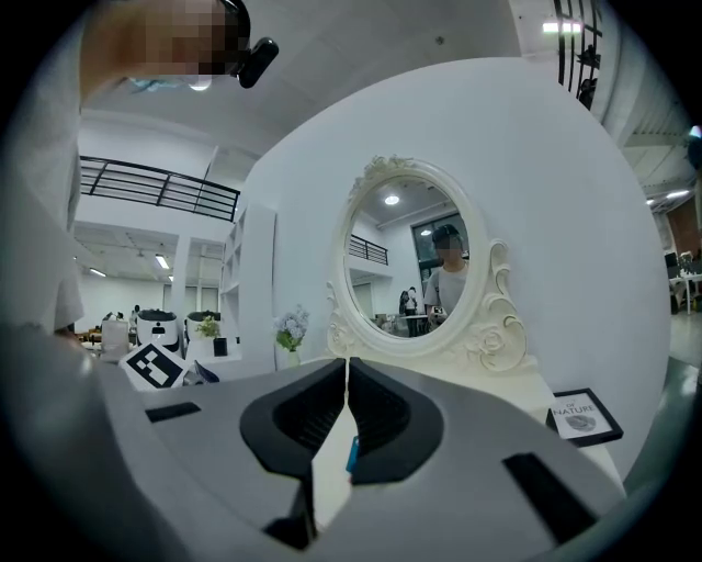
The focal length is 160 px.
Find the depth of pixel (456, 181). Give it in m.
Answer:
0.393 m.
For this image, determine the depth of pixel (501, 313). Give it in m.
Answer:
0.307 m.
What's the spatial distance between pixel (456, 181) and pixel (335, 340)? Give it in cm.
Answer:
69.5 cm.
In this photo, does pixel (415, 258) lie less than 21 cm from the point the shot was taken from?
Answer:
No.
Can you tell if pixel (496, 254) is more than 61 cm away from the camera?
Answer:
No.
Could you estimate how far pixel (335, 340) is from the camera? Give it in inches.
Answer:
25.4 in.
